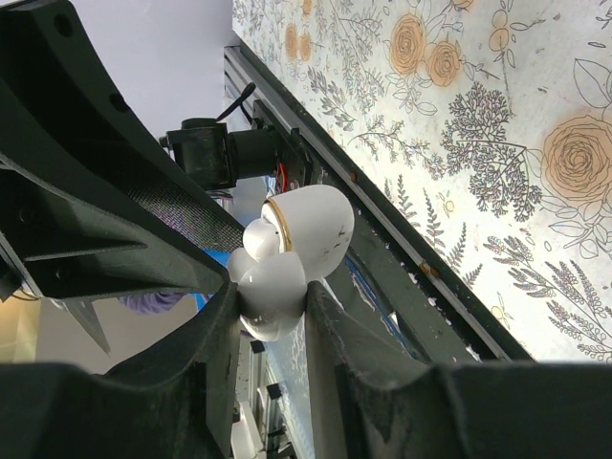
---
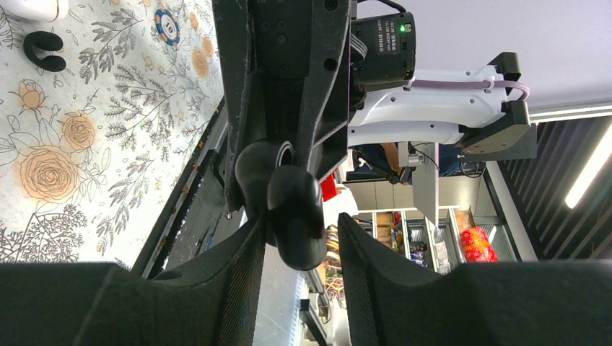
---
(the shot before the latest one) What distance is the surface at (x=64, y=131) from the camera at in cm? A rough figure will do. 16
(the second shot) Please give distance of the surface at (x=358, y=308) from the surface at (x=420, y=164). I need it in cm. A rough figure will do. 106
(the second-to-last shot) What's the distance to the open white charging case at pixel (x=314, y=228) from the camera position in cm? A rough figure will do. 14
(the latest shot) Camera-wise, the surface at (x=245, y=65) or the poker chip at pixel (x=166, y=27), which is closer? surface at (x=245, y=65)
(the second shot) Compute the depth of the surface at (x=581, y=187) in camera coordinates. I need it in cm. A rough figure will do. 302
